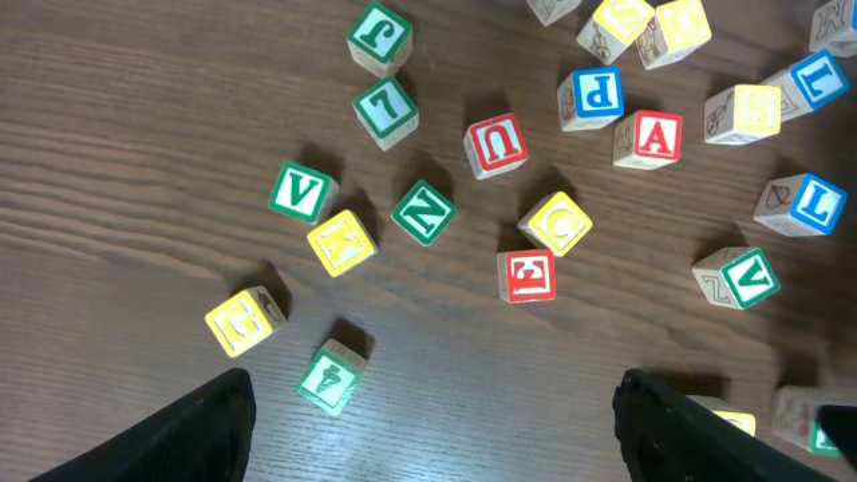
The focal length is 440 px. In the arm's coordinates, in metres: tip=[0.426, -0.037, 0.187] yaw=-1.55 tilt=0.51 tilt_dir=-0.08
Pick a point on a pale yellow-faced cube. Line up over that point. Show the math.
Pale yellow-faced cube: at (340, 241)
Going straight down, the gripper lands at: (411, 308)
Gap right in the image ~ -0.043 m
Gap up in the image ~ 0.042 m
Image right, in the arm's axes = (cos(yaw), sin(yaw)) = (cos(-1.55), sin(-1.55)) = (0.021, -1.000)
Image up, in the arm's axes = (-sin(yaw), cos(yaw)) = (1.000, 0.021)
Move = gap right * image right + gap up * image up = -0.043 * (0.021, -1.000) + 0.042 * (1.000, 0.021) = (0.041, 0.044) m
Goal = tip + move = (0.426, -0.037) + (0.041, 0.044) = (0.467, 0.007) m
Distance to move = sqrt(0.041**2 + 0.044**2) = 0.060 m
Lined up before moving (within 0.02 m)? 0.060 >= 0.02, so no
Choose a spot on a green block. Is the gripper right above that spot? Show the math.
Green block: at (423, 213)
Going straight down, the gripper lands at: (411, 308)
Gap right in the image ~ 0.005 m
Gap up in the image ~ 0.059 m
Image right, in the arm's axes = (cos(yaw), sin(yaw)) = (cos(-1.55), sin(-1.55)) = (0.021, -1.000)
Image up, in the arm's axes = (-sin(yaw), cos(yaw)) = (1.000, 0.021)
Move = gap right * image right + gap up * image up = 0.005 * (0.021, -1.000) + 0.059 * (1.000, 0.021) = (0.059, -0.004) m
Goal = tip + move = (0.426, -0.037) + (0.059, -0.004) = (0.485, -0.041) m
Distance to move = sqrt(0.059**2 + (-0.004)**2) = 0.059 m
Lined up (within 0.02 m)? 0.059 >= 0.02, so no
